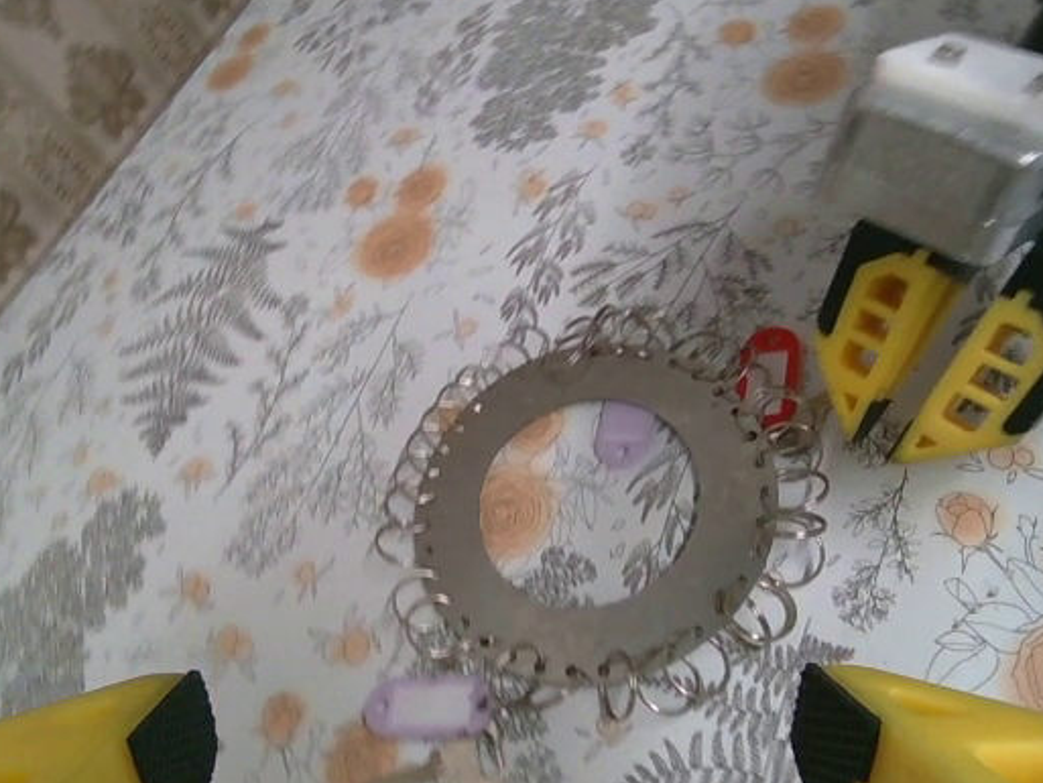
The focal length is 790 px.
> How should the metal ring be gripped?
Gently, by its flat band
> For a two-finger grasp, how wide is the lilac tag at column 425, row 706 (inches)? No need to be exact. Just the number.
1
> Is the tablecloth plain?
No, it's patterned
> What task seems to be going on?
Robot grippers seem to be handling a flat metal ring with small loops and tags.
